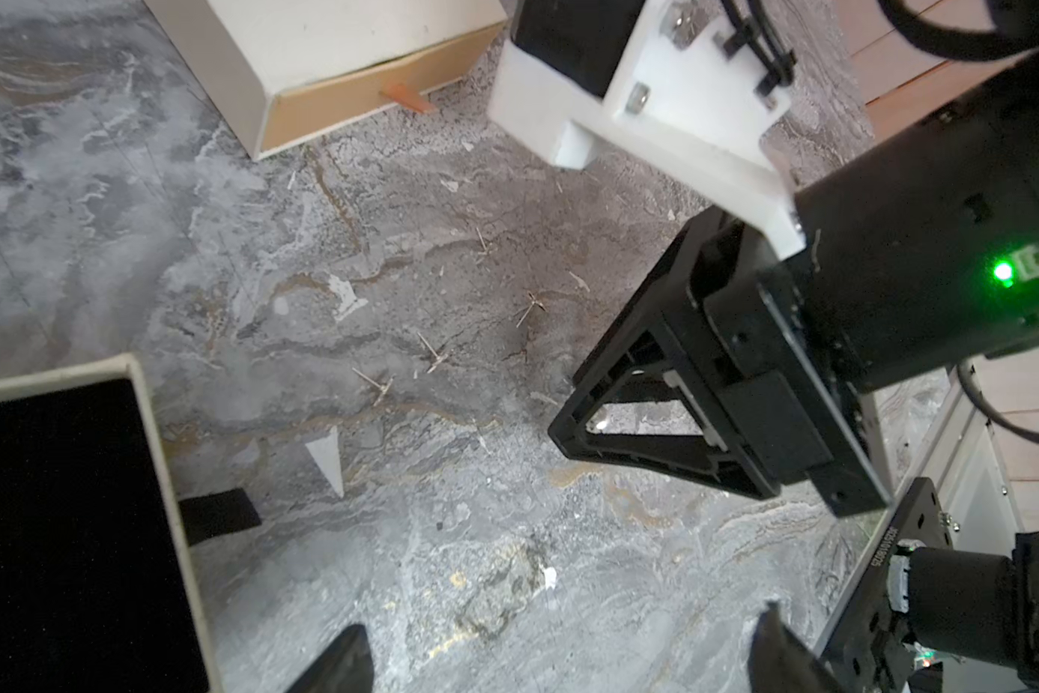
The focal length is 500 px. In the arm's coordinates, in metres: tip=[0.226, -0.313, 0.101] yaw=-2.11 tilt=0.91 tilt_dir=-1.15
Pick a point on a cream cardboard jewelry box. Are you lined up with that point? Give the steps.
Cream cardboard jewelry box: at (327, 0)
Spot straight below the gripper: (403, 574)
Error right in the image ≈ -0.046 m
Error up in the image ≈ 0.147 m
Image right, in the arm's axes = (cos(yaw), sin(yaw)) = (cos(-2.11), sin(-2.11)) = (-0.513, -0.858)
Image up, in the arm's axes = (-sin(yaw), cos(yaw)) = (0.858, -0.513)
Move = error right * image right + error up * image up = -0.046 * (-0.513, -0.858) + 0.147 * (0.858, -0.513) = (0.150, -0.036) m
New position = tip + move = (0.226, -0.313) + (0.150, -0.036) = (0.376, -0.349) m
Distance to move = sqrt(0.150^2 + (-0.036)^2) = 0.154 m
Lined up (within 0.02 m)? 0.154 >= 0.02, so no
